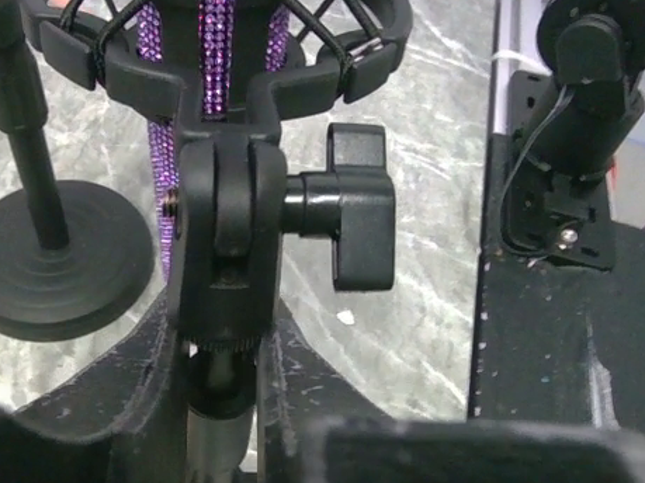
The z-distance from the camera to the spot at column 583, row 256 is 40.3 centimetres.
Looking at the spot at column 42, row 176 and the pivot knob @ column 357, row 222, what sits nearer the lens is the pivot knob @ column 357, row 222.
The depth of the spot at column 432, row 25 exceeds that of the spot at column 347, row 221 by 47.7 centimetres.
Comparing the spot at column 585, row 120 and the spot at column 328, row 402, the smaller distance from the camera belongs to the spot at column 328, row 402.
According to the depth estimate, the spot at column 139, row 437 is 6.4 centimetres from the camera.
